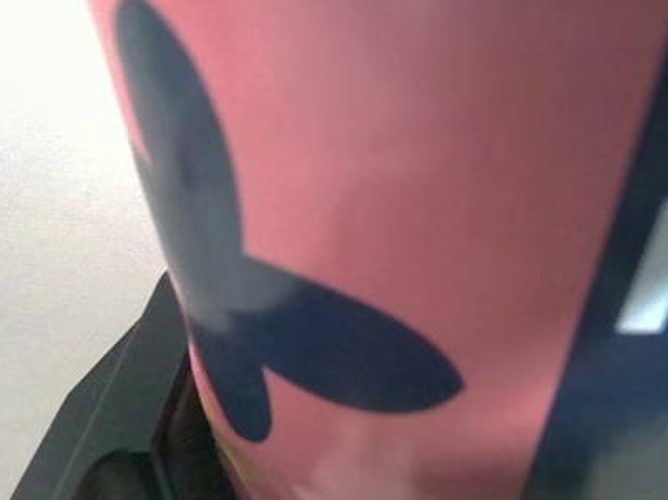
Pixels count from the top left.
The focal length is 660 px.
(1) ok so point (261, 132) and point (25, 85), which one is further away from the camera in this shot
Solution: point (25, 85)
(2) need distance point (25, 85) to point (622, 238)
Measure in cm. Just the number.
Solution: 12.6
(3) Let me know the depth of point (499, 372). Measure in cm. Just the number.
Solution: 4.8
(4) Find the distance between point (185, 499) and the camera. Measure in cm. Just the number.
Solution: 6.4
